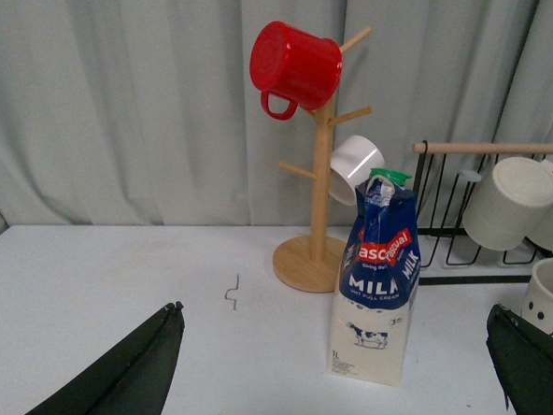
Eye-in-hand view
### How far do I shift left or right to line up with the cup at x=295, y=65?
left: 0.3 in

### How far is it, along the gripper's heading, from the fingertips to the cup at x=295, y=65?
about 11.9 in

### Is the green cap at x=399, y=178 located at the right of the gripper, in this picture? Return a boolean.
true

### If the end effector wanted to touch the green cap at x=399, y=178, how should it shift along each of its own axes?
right: 3.0 in, down: 1.8 in, forward: 8.0 in

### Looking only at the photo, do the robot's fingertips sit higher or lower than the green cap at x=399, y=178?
lower

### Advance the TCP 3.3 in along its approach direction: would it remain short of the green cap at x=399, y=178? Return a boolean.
true

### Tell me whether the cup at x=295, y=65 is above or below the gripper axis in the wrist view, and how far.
up: 1.1 in

